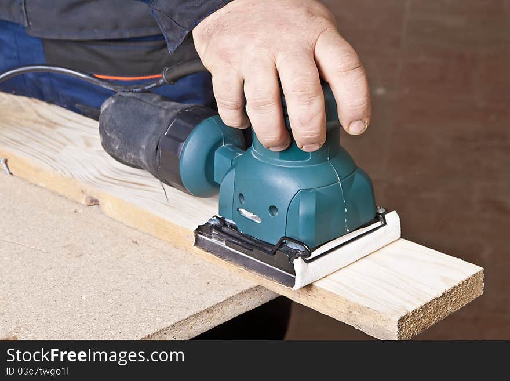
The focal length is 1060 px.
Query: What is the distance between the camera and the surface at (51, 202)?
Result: 94.3 cm
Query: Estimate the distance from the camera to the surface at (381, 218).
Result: 83.7 cm
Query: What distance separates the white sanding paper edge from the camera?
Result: 80.5 cm
